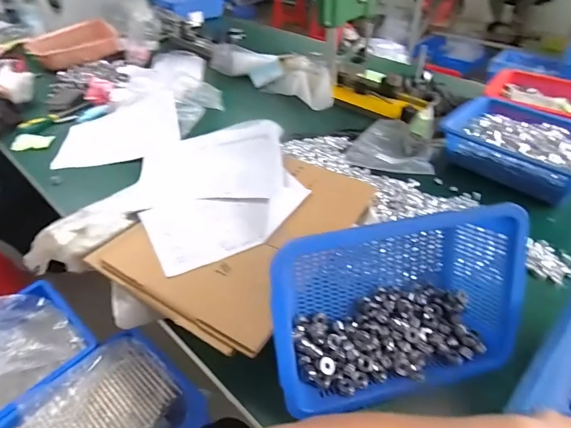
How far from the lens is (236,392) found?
49.3 centimetres

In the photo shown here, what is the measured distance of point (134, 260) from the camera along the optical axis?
0.546 meters

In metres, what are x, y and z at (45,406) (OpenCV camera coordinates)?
(-0.496, 0.398, 0.774)

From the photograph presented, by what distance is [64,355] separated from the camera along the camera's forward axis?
2.852 ft

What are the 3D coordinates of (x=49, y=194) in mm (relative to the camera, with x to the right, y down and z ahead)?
(-501, -41, 796)

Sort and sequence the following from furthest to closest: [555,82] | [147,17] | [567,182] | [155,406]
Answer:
1. [147,17]
2. [555,82]
3. [155,406]
4. [567,182]

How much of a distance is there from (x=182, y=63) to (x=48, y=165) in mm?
621

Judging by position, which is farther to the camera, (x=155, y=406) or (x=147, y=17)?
(x=147, y=17)

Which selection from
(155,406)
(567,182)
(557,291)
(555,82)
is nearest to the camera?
(557,291)

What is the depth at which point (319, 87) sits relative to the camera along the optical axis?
1.091 m

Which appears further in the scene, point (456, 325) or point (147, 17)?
point (147, 17)

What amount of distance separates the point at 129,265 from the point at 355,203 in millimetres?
397

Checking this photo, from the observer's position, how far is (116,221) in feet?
2.185

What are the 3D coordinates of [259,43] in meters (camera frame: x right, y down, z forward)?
(-0.113, -0.744, 1.638)

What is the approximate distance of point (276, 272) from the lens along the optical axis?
38.6cm

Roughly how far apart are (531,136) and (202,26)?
1.256 metres

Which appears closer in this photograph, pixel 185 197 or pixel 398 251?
pixel 398 251

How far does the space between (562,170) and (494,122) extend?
0.663 feet

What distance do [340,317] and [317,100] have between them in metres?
0.733

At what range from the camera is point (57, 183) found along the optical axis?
0.828m

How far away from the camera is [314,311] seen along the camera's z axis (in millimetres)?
515

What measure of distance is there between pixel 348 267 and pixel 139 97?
2.697ft

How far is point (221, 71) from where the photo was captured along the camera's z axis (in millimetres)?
1268
